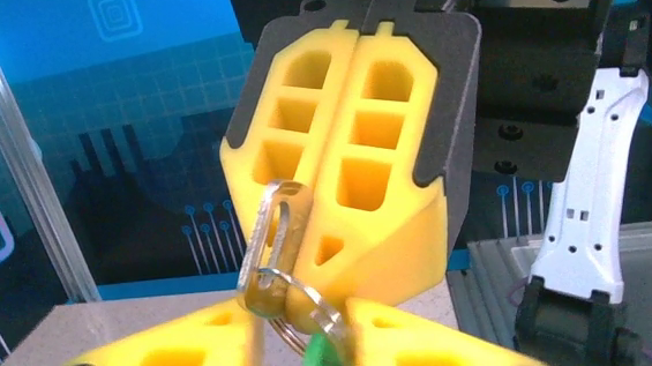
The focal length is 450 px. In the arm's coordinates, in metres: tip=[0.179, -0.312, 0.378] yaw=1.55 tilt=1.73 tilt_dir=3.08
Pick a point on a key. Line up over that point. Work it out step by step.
Key: pixel (270, 245)
Going straight down, the gripper lands at: (301, 322)
Error right in the image ≈ -0.002 m
Error up in the image ≈ -0.001 m
Image right, in the arm's axes = (cos(yaw), sin(yaw)) = (cos(1.55), sin(1.55)) = (0.021, 1.000)
Image up, in the arm's axes = (-sin(yaw), cos(yaw)) = (-1.000, 0.021)
Move = error right × image right + error up × image up = -0.002 × (0.021, 1.000) + (-0.001) × (-1.000, 0.021) = (0.001, -0.002) m
Goal = tip + move = (0.179, -0.312) + (0.001, -0.002) = (0.180, -0.314) m
Distance to move = √(0.001² + (-0.002)²) = 0.002 m
Lined up to begin with (within 0.02 m)? 0.002 < 0.02, so yes
